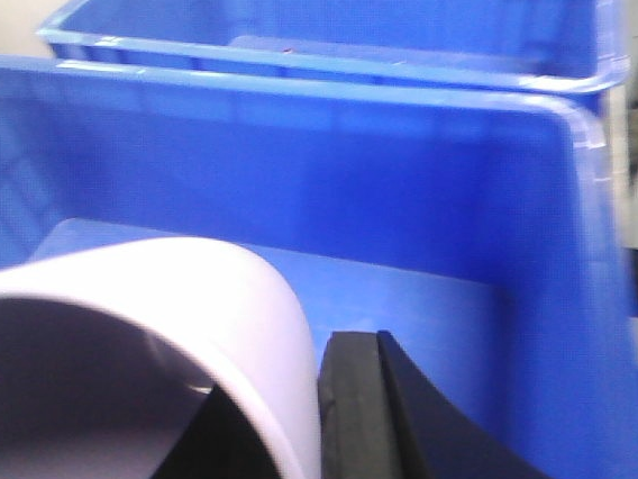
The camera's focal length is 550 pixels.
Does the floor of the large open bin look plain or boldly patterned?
It looks plain, with no bold pattern.
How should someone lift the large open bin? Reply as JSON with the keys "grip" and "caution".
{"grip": "hold the rim on two opposite sides", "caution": "keep it level so nothing inside slides"}
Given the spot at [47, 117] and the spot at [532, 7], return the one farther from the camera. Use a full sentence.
Between the spot at [532, 7] and the spot at [47, 117], the one that lies farther from the camera is the spot at [532, 7].
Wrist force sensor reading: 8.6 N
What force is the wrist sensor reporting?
The wrist sensor is reporting a force of 8.6 N.
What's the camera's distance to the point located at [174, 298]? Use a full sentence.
From the lens, the point located at [174, 298] is about 8.4cm away.
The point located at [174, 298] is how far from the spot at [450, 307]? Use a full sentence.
The vector from the spot at [450, 307] to the point located at [174, 298] has a length of 35.6cm.
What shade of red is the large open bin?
It's blue, not red.
